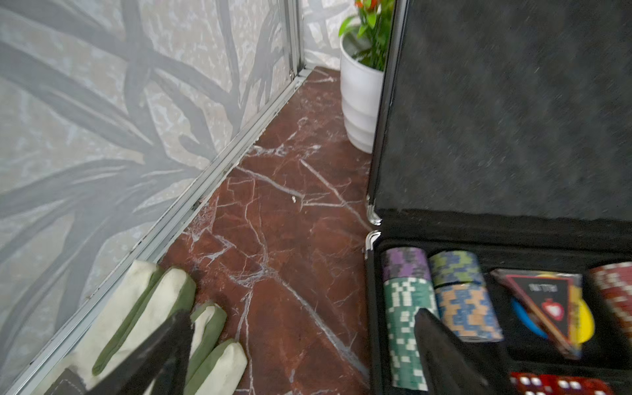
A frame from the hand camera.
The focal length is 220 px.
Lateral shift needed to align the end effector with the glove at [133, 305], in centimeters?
In the left-right direction, the glove at [133, 305] is displaced from the claw by 15.9cm left.

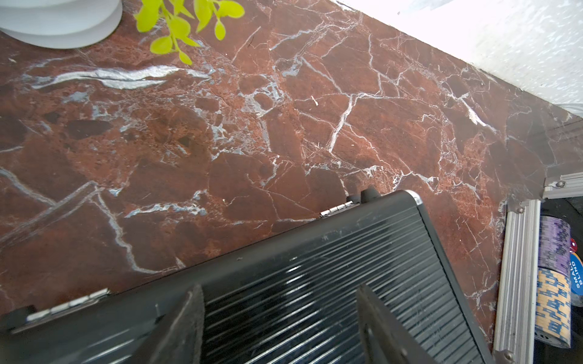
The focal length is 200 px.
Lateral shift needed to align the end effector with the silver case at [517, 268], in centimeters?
In the left-right direction, the silver case at [517, 268] is displaced from the claw by 28.1cm right.

